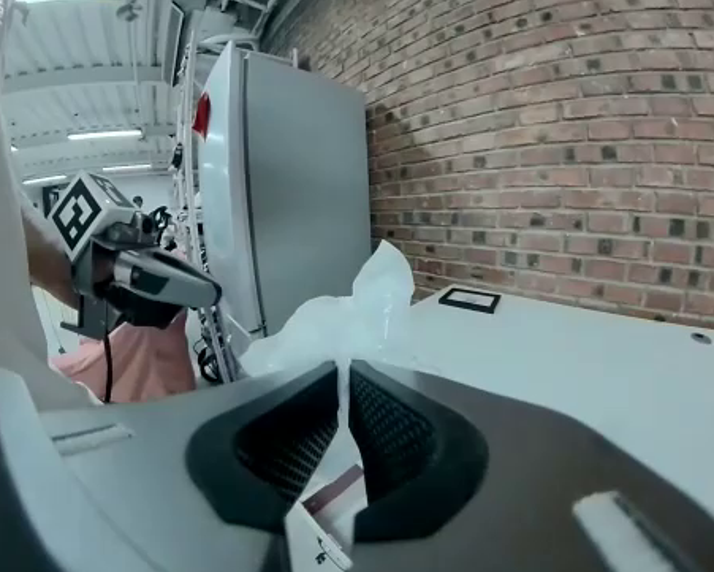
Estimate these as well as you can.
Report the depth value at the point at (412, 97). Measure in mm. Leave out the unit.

699

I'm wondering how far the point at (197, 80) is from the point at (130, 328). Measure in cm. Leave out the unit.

116.9

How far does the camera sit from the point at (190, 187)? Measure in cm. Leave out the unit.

88.8

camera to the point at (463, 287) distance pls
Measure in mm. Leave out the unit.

772

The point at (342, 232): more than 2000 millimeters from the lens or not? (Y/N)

N

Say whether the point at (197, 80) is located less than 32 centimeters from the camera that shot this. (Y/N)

N

